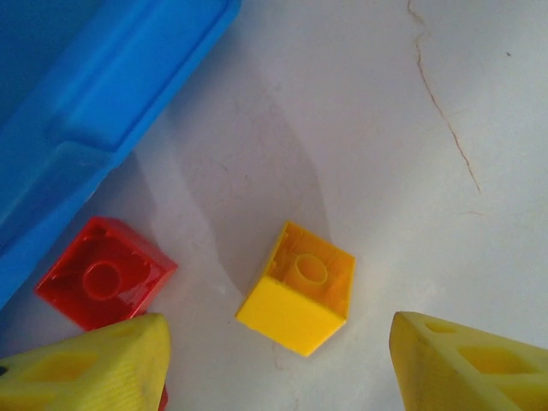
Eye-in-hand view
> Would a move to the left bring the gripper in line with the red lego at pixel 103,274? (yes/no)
Yes
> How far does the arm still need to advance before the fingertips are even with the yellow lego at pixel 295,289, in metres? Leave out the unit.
0.019
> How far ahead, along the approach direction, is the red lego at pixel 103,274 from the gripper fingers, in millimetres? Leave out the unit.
24
